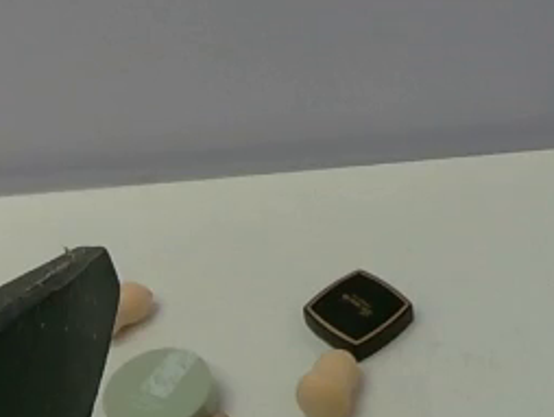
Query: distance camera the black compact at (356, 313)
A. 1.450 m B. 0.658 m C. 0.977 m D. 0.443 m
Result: B. 0.658 m
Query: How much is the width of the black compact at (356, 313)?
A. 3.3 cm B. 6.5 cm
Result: B. 6.5 cm
